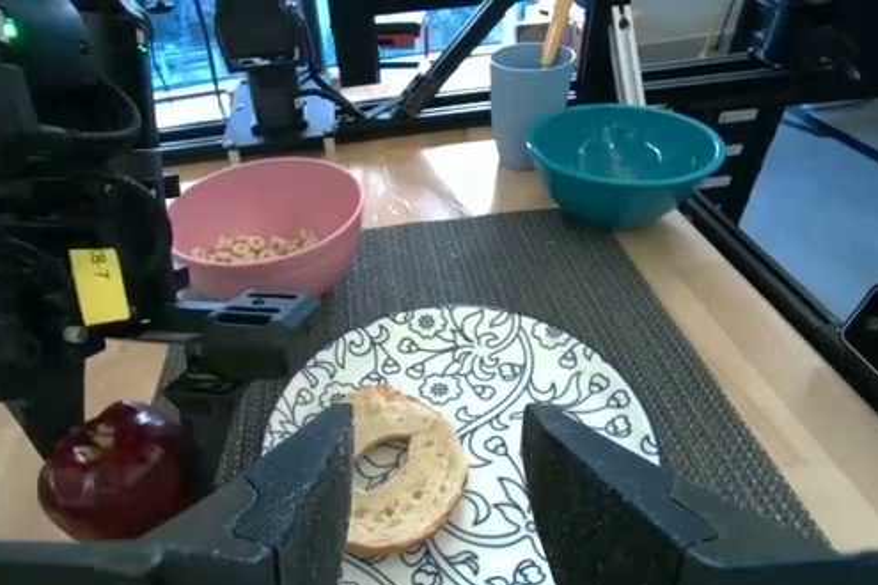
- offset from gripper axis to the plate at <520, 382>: right by 7.4cm, down by 10.0cm
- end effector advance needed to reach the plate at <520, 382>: 22.8cm
